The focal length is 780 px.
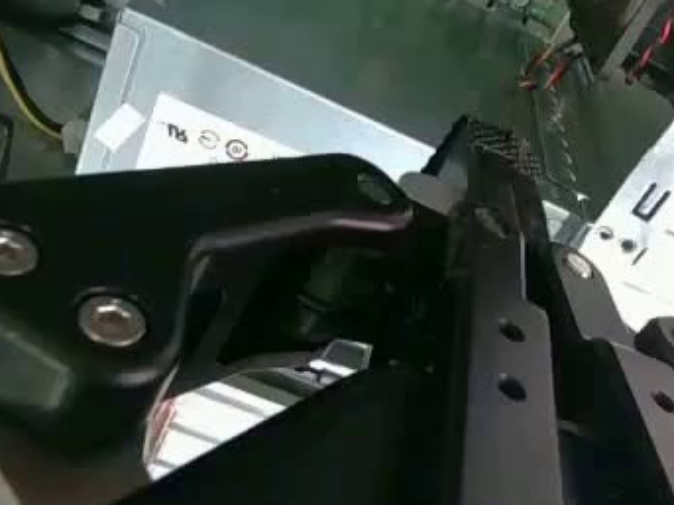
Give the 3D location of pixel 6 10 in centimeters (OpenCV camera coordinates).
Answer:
(-15.0, -11.1, 37.0)

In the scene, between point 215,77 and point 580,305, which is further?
point 215,77

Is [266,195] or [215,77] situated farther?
[215,77]

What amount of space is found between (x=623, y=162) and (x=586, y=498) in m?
0.149

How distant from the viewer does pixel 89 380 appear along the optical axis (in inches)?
2.81

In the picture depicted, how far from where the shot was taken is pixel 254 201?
10.3 cm

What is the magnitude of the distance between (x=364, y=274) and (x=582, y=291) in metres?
0.036

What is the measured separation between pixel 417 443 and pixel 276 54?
0.159 metres

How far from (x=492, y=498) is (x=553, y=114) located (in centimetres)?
21.8

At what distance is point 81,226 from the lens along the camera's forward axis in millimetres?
87

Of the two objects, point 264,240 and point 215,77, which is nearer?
point 264,240

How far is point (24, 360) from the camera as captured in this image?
7.2cm

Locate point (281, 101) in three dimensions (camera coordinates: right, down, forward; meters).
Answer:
(-0.015, -0.042, 0.215)

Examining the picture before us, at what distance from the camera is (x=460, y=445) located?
2.92 inches

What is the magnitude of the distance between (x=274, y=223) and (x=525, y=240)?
0.050 metres

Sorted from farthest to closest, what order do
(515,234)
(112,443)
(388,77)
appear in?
(388,77) > (515,234) > (112,443)

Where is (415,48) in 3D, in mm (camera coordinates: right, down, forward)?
(28, -72, 271)

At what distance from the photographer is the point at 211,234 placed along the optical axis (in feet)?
0.308

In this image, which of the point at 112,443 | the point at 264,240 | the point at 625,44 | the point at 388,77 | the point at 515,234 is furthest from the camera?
the point at 388,77

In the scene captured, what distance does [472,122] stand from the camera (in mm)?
166

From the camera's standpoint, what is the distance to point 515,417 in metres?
0.081

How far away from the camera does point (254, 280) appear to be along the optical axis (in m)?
0.102

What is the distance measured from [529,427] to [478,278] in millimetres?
28
